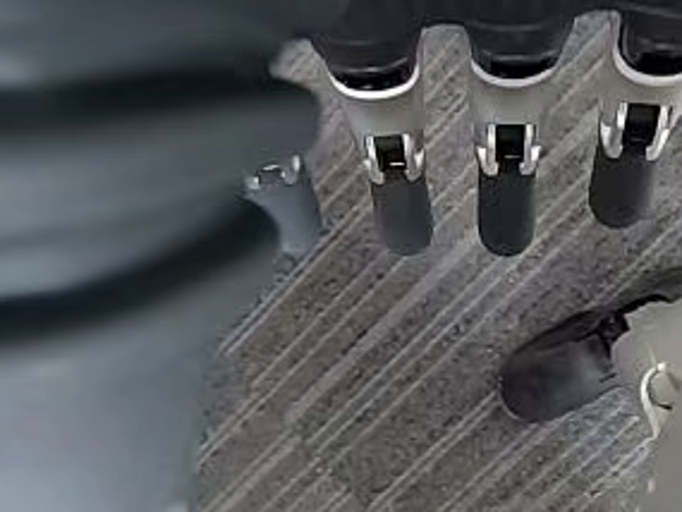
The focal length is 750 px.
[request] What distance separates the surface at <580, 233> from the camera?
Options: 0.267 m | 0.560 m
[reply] 0.560 m
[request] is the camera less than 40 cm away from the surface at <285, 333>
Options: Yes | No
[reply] No
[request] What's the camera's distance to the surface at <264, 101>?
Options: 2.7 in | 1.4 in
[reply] 2.7 in
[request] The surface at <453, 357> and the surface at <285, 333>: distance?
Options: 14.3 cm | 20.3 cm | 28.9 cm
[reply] 14.3 cm
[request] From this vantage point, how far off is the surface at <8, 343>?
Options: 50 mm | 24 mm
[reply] 50 mm
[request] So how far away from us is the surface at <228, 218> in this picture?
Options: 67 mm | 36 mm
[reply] 67 mm
